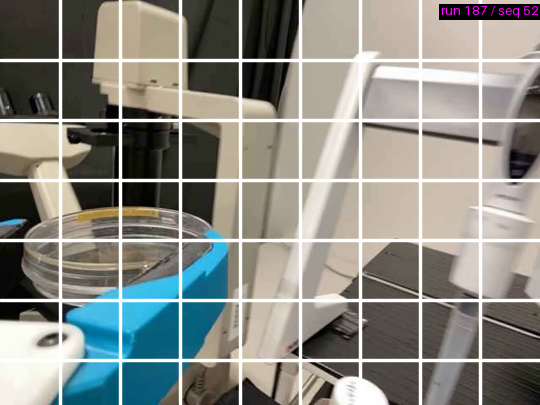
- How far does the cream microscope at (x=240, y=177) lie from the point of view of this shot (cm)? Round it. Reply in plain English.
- The cream microscope at (x=240, y=177) appears at a camera distance of 29 centimetres.
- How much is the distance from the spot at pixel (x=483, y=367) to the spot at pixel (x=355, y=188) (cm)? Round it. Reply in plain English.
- The vector from the spot at pixel (x=483, y=367) to the spot at pixel (x=355, y=188) has a length of 63 centimetres.
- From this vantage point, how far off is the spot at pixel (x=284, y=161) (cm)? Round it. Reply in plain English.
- Seen from the camera, the spot at pixel (x=284, y=161) lies at a depth of 113 centimetres.
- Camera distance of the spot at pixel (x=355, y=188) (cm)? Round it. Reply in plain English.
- Relative to the camera, the spot at pixel (x=355, y=188) sits at a depth of 99 centimetres.
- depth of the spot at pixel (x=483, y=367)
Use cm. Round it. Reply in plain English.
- The spot at pixel (x=483, y=367) appears at a camera distance of 40 centimetres.
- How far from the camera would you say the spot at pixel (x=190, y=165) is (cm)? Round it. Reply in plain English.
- The camera is separated from the spot at pixel (x=190, y=165) by 97 centimetres.
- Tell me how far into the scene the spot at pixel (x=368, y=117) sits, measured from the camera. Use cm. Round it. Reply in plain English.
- Along the camera's viewing axis, the spot at pixel (x=368, y=117) is 33 centimetres out.
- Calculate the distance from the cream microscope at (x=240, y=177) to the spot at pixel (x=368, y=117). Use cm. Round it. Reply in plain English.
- The distance separating the cream microscope at (x=240, y=177) and the spot at pixel (x=368, y=117) is roughly 13 centimetres.
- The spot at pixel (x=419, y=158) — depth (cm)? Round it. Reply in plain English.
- Relative to the camera, the spot at pixel (x=419, y=158) sits at a depth of 90 centimetres.
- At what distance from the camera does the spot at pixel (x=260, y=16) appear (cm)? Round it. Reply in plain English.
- Relative to the camera, the spot at pixel (x=260, y=16) sits at a depth of 101 centimetres.
